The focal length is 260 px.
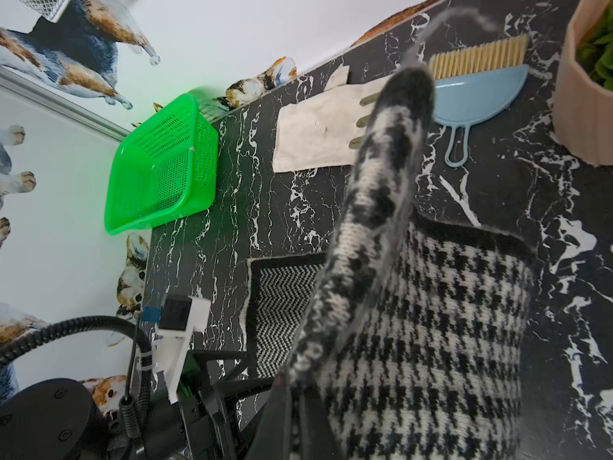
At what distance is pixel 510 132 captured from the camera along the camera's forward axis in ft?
1.068

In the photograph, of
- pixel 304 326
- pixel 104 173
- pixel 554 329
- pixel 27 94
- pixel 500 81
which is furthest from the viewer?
pixel 104 173

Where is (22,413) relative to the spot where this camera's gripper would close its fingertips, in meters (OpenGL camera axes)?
(-0.174, -0.054, -0.057)

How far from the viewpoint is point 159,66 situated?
0.550 meters

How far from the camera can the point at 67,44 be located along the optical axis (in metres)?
0.496

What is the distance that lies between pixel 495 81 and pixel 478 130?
0.188ft

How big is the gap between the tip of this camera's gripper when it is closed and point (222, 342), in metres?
0.477

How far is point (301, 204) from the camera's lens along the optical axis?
1.553 ft

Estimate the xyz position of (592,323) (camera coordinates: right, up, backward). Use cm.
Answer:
(27.9, -8.5, -25.9)

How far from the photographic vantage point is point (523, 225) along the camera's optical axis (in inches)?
11.87

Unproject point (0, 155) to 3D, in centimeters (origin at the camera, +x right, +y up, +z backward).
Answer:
(-68.3, 15.5, -55.1)

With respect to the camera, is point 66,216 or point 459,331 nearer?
point 459,331

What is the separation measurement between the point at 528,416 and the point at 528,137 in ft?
0.939

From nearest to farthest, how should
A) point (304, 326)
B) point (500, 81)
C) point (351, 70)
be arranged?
1. point (304, 326)
2. point (500, 81)
3. point (351, 70)

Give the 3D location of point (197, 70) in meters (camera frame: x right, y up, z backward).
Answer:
(-0.240, 0.325, -0.559)

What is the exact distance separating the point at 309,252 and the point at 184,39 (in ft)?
1.478

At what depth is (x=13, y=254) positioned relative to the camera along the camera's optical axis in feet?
1.787

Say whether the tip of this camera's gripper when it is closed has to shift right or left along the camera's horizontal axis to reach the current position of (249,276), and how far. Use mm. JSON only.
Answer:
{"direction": "left", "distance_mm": 109}

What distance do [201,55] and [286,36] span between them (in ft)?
0.598

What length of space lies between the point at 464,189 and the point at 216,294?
481mm

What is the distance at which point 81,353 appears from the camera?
0.623 m

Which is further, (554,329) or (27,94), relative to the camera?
(27,94)

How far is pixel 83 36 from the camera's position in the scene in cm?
48.5

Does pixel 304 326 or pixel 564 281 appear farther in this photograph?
pixel 564 281

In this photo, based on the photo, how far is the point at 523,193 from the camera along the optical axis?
30.7 centimetres

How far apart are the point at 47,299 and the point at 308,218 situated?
25.57 inches

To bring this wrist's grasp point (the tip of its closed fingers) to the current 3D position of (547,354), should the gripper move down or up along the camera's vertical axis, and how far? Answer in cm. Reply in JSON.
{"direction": "down", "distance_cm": 6.7}
